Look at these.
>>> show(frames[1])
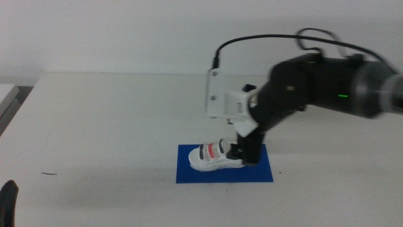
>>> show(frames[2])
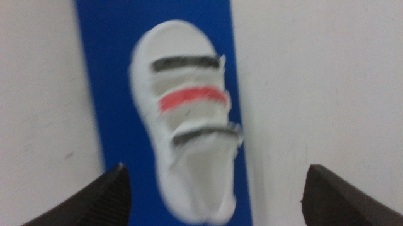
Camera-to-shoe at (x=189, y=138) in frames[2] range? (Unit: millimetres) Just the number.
163
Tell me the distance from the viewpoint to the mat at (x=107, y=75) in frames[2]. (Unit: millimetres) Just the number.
179
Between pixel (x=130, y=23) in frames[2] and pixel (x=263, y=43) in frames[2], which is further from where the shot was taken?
pixel (x=263, y=43) in frames[2]
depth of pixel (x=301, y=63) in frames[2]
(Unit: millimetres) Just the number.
232
